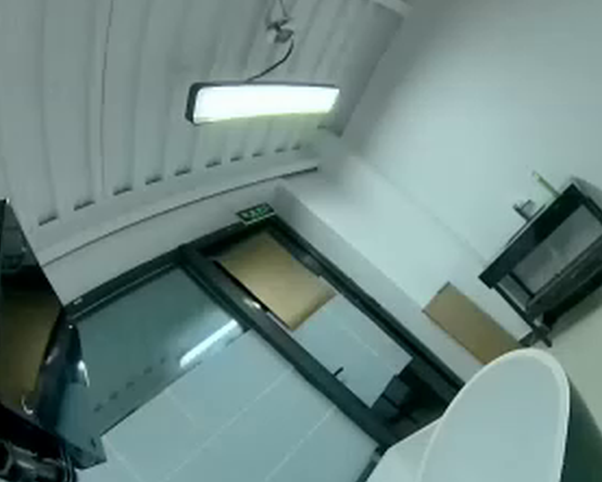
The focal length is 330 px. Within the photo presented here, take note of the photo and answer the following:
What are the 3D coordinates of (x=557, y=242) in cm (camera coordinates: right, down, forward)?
(194.8, -12.9, 212.7)

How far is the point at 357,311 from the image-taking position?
8.438 feet

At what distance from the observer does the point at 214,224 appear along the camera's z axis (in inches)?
106.82

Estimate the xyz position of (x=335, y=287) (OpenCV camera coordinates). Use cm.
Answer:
(27.6, 37.3, 270.2)

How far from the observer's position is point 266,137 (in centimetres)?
291.1

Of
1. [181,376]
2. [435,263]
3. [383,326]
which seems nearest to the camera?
[181,376]

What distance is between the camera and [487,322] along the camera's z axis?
8.071 feet

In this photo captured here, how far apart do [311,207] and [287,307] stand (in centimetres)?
90.5

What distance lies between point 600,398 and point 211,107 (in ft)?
7.96

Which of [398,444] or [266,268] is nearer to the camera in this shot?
[398,444]

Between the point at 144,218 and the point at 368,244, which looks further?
the point at 368,244

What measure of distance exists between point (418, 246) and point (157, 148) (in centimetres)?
213.1

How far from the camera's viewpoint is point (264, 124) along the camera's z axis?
9.102 feet

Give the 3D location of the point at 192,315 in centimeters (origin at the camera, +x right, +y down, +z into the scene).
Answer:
(-74.0, 46.7, 221.8)

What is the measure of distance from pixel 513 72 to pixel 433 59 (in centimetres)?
64.0

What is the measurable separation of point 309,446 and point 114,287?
1.62 meters

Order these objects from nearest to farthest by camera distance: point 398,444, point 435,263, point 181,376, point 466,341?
point 398,444 < point 181,376 < point 466,341 < point 435,263

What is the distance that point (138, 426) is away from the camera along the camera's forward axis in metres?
1.57

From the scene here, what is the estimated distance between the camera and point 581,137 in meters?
1.92

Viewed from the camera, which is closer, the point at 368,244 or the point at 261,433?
the point at 261,433

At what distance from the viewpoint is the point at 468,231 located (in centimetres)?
271.2

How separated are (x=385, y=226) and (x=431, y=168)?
0.66m

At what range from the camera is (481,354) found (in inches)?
83.51
